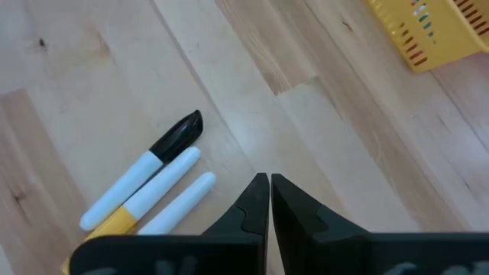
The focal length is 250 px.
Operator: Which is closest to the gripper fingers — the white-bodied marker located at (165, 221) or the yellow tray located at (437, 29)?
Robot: Of the white-bodied marker located at (165, 221) and the yellow tray, the one closer to the gripper's fingertips is the white-bodied marker.
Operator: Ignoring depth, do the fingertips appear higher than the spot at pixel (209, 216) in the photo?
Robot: Yes.
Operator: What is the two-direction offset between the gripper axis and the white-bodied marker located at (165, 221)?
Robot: To center the white-bodied marker located at (165, 221) on the tool axis, the gripper moves 5.4 cm left and 3.4 cm down.
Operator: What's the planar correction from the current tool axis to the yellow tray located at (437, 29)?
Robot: The sideways and vertical offset from the gripper's axis to the yellow tray located at (437, 29) is 13.7 cm right and 6.8 cm up.
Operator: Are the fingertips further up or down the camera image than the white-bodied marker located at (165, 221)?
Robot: In the camera image, the fingertips appear further up.
